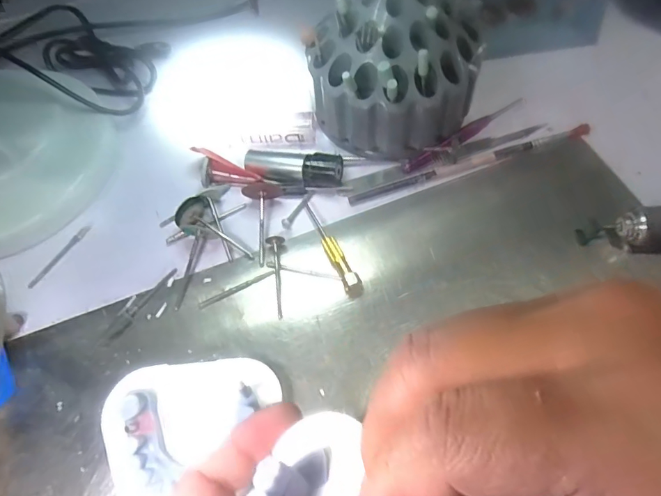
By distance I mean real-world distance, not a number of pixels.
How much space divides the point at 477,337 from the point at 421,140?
0.193 meters

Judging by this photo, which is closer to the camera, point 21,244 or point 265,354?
point 265,354

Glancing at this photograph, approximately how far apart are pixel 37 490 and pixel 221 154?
0.204 metres

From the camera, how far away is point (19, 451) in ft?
0.723

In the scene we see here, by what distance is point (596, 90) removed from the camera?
31.7 cm

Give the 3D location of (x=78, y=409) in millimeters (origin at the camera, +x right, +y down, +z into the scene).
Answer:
(-124, 79, 230)

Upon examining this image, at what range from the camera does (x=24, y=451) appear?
220mm

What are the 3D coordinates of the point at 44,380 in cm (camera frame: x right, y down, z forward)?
(-14.5, 6.7, 23.7)

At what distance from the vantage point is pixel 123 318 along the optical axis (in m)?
0.248

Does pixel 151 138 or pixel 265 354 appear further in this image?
pixel 151 138

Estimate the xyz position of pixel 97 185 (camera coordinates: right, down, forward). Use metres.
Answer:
(-0.149, -0.040, 0.299)

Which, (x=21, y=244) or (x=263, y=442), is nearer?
(x=263, y=442)

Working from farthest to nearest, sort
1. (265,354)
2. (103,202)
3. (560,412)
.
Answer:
(103,202)
(265,354)
(560,412)

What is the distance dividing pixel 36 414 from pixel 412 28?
272 millimetres

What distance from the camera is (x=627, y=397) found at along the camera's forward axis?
8.4 centimetres

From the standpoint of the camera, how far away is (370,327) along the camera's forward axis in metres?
0.239

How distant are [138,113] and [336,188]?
155 millimetres

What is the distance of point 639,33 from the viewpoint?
34.1cm

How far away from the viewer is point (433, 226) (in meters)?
0.266

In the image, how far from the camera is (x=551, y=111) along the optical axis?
1.009 feet

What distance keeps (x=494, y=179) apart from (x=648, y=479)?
0.712ft

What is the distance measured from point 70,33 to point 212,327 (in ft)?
0.863

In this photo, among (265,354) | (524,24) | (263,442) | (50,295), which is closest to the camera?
(263,442)
